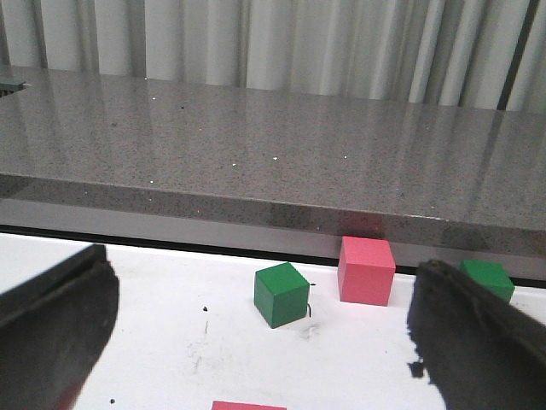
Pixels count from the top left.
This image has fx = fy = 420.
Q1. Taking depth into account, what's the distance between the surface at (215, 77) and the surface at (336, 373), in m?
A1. 0.902 m

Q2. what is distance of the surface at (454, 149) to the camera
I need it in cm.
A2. 80.3 cm

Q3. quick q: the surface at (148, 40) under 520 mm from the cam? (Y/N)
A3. N

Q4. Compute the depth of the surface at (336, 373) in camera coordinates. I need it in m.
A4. 0.437 m

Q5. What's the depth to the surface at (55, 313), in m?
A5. 0.076 m

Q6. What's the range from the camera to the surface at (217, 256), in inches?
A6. 23.8 in

